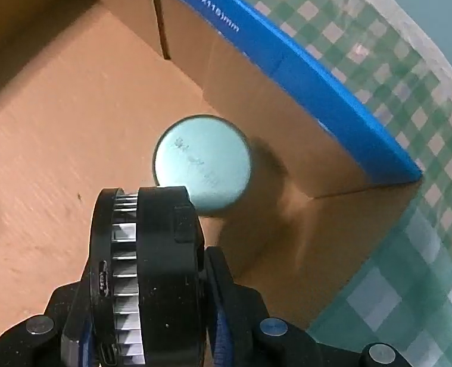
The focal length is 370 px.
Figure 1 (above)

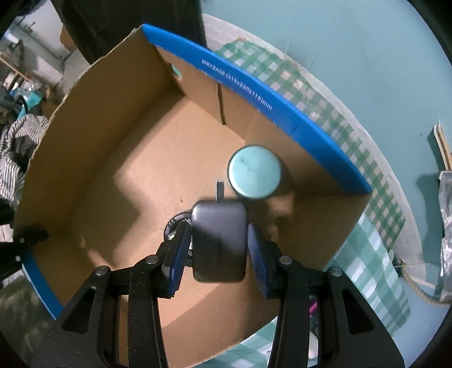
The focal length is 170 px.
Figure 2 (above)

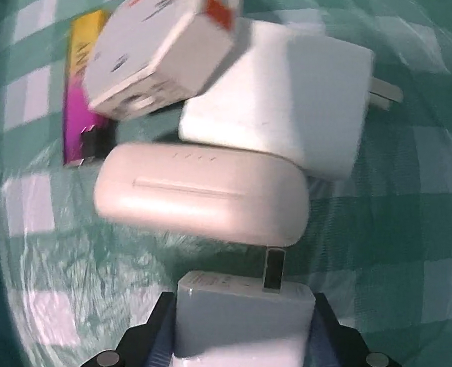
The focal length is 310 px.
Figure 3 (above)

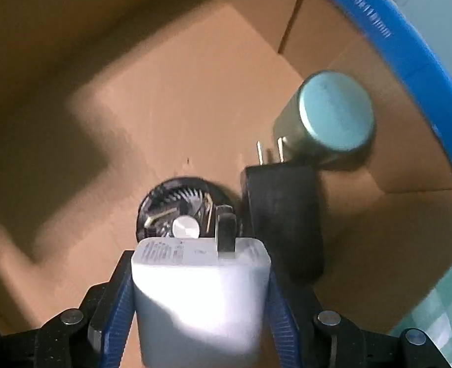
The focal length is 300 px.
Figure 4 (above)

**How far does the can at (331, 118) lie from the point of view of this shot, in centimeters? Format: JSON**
{"value_cm": 13.6}

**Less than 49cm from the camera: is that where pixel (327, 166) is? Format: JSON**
{"value": true}

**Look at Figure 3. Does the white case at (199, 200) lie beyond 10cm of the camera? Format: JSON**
{"value": false}

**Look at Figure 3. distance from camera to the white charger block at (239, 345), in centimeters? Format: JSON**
{"value_cm": 9.3}

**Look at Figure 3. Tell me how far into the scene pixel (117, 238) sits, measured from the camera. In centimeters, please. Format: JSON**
{"value_cm": 12.1}

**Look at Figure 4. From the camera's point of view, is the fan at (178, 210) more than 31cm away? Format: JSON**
{"value": false}

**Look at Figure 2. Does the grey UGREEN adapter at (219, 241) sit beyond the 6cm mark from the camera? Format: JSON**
{"value": true}

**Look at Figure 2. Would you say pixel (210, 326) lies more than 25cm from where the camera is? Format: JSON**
{"value": false}

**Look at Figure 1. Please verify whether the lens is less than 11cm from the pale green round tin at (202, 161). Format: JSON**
{"value": false}

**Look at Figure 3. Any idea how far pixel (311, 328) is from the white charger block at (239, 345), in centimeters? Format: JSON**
{"value_cm": 2.6}

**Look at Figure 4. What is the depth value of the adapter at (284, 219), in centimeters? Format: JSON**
{"value_cm": 15.3}

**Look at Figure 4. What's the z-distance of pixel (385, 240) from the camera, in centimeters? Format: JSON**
{"value_cm": 14.2}

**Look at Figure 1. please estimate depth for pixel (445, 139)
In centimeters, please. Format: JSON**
{"value_cm": 59.8}

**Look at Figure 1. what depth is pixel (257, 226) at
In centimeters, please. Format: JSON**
{"value_cm": 21.5}

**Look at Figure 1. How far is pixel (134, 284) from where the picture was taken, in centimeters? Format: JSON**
{"value_cm": 8.1}

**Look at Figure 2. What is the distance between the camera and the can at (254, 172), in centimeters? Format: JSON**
{"value_cm": 12.4}

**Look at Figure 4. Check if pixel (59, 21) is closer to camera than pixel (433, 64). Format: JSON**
{"value": false}

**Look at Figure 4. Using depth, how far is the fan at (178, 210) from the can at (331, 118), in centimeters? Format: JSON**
{"value_cm": 9.2}

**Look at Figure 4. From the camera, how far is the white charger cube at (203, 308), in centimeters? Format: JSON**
{"value_cm": 10.0}

